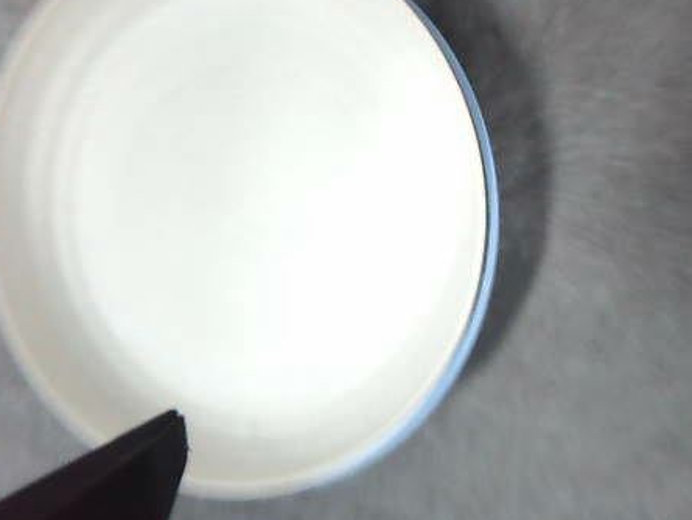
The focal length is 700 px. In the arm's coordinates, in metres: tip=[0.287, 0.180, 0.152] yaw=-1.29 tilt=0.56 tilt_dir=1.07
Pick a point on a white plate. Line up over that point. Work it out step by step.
White plate: pixel (235, 186)
Where the gripper would land: (591, 357)
Offset right in the image ≈ -0.132 m
Offset up in the image ≈ 0.060 m
Image right, in the arm's axes = (cos(yaw), sin(yaw)) = (cos(-1.29), sin(-1.29)) = (0.277, -0.961)
Image up, in the arm's axes = (-sin(yaw), cos(yaw)) = (0.961, 0.277)
Move = offset right * image right + offset up * image up = -0.132 * (0.277, -0.961) + 0.060 * (0.961, 0.277) = (0.021, 0.143) m
Target = tip + move = (0.287, 0.180) + (0.021, 0.143) = (0.308, 0.323) m
Distance to move = sqrt(0.021^2 + 0.143^2) = 0.145 m
Lined up to begin with (within 0.02 m)? 0.145 >= 0.02, so no
